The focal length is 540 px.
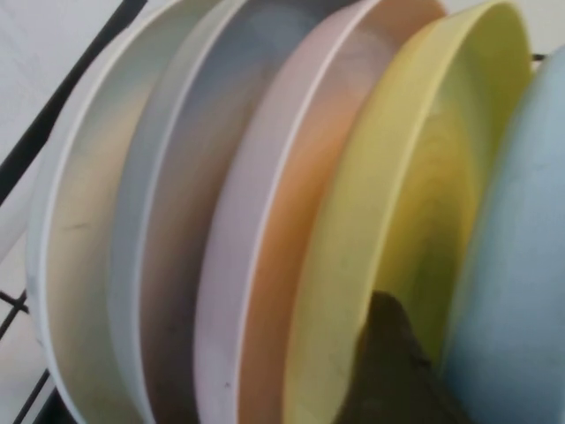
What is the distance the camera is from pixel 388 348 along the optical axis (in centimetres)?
8.6

